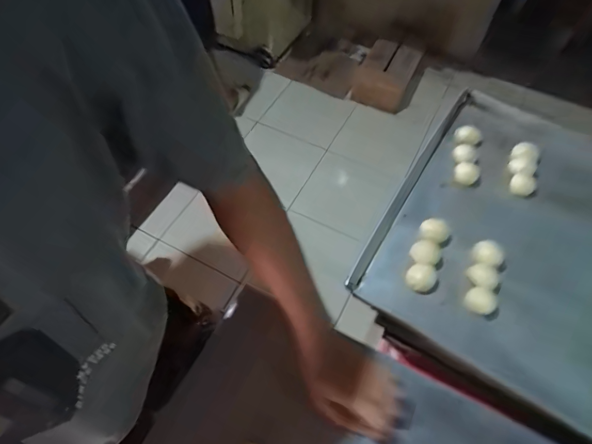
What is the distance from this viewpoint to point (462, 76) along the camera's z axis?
8.168 ft

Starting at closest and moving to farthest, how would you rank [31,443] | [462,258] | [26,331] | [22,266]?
[22,266]
[26,331]
[31,443]
[462,258]

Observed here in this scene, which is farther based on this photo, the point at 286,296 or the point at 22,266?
the point at 286,296

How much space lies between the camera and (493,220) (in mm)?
574

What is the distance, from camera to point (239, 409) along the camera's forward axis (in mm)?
432

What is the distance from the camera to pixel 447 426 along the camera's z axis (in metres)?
0.458

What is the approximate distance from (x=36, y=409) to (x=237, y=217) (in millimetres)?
232

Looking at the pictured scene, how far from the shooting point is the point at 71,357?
0.911 feet

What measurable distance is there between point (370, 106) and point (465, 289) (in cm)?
201.8

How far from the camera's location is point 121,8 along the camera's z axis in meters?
0.193

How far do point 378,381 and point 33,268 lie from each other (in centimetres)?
36.3

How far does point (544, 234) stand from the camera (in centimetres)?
55.8

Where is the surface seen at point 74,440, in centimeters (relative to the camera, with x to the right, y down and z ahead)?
(-19.7, 19.5, 32.8)

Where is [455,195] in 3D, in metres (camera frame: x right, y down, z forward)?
(0.255, -0.042, 0.595)

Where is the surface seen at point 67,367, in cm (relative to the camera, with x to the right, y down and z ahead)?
(-17.3, 11.0, 27.8)

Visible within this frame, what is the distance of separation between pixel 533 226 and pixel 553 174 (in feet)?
0.447

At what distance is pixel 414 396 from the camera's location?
0.472 metres

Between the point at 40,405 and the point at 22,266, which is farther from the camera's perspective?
the point at 40,405

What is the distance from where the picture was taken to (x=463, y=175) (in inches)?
23.92

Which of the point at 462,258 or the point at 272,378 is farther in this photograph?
the point at 462,258

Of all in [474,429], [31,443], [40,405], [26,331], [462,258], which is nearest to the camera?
[26,331]

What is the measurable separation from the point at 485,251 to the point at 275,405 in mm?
358

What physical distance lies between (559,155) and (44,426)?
30.69 inches
